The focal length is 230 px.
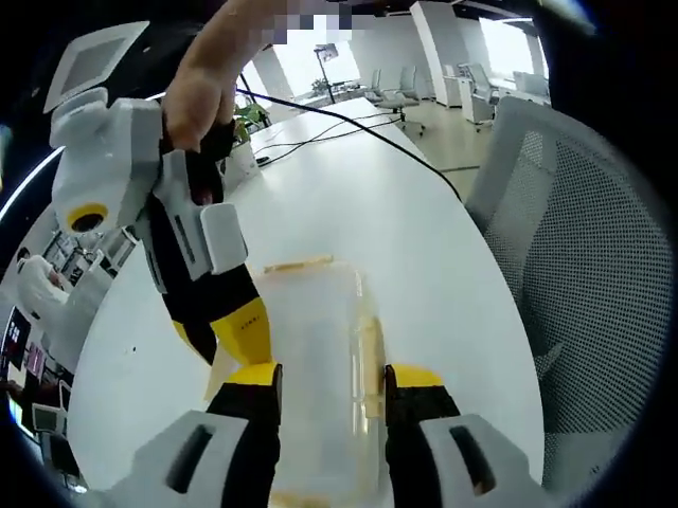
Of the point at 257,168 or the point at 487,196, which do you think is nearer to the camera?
the point at 487,196

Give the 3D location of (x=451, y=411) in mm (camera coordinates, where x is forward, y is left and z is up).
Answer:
(59, -42, -53)

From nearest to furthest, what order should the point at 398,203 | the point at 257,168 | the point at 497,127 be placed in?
the point at 497,127 < the point at 398,203 < the point at 257,168

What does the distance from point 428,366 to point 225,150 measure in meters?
0.238

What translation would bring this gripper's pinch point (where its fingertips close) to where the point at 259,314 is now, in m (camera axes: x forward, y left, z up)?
(-0.009, 0.039, 0.022)

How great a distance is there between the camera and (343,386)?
17.4 cm

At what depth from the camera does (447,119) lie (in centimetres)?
293.8

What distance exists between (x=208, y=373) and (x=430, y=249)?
30.8 cm

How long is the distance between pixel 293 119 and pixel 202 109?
65.71 inches

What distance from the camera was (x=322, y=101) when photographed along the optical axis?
2.654m

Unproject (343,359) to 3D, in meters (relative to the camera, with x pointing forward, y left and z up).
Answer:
(0.193, -0.008, -0.089)

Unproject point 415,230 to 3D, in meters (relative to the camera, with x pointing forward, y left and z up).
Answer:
(0.275, -0.104, 0.042)

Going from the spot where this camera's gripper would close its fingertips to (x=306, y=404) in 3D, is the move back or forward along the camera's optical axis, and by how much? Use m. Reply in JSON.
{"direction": "forward", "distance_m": 0.046}

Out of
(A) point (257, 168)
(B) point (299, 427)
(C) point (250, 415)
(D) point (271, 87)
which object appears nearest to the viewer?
(C) point (250, 415)

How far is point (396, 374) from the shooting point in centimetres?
9.1

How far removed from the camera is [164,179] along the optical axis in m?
0.080

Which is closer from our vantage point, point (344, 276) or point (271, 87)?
point (344, 276)

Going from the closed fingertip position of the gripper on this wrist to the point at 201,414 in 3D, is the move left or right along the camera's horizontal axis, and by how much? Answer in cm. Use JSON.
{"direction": "left", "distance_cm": 4.1}

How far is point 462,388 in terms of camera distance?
0.460 ft

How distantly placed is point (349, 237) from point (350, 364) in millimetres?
172

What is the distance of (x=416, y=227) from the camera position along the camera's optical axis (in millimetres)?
279

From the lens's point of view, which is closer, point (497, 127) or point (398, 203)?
point (497, 127)

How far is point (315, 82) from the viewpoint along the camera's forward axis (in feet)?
9.894

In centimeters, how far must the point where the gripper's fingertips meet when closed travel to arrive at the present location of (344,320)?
9.8

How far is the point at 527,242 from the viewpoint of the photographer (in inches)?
7.52

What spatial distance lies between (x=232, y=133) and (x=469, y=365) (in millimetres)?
267

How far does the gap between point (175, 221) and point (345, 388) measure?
179 millimetres
